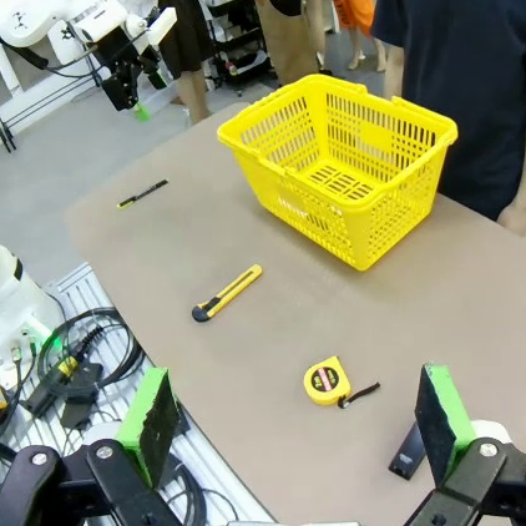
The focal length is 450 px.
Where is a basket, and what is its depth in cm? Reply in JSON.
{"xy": [343, 161], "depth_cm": 93.0}
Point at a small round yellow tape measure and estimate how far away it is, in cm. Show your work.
Pixel: (325, 383)
Opposite edges: (307, 393), (346, 373)
Apparent size = √((346 − 307)² + (393 − 373)²) = 44 px
Physical size ≈ 6.0 cm
Distance = focal length × physical size ÷ apparent size = 450 × 6.0 ÷ 44 = 61.4 cm
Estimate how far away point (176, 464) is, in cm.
69.3
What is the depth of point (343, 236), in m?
0.68
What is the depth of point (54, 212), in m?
2.66
